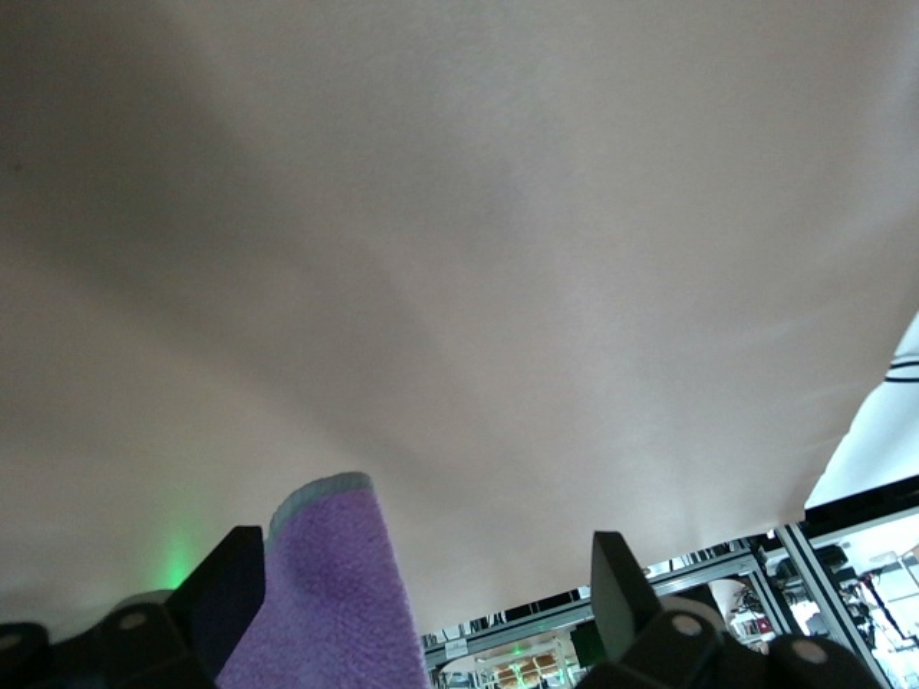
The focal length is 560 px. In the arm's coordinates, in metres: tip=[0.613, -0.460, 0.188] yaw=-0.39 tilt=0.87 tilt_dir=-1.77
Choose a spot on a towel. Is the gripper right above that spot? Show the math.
Towel: pixel (323, 596)
Going straight down, the gripper lands at: (355, 175)
Error right in the picture ~ -0.040 m
Error up in the picture ~ -0.045 m
Picture right, in the arm's axes = (cos(yaw), sin(yaw)) = (cos(-0.39), sin(-0.39)) = (0.925, -0.380)
Picture up, in the arm's axes = (-sin(yaw), cos(yaw)) = (0.380, 0.925)
Move = error right * picture right + error up * picture up = -0.040 * (0.925, -0.380) + (-0.045) * (0.380, 0.925) = (-0.054, -0.026) m
New position = tip + move = (0.613, -0.460) + (-0.054, -0.026) = (0.559, -0.486) m
Distance to move = sqrt((-0.054)**2 + (-0.026)**2) = 0.060 m
Lined up (within 0.02 m)? 0.060 >= 0.02, so no
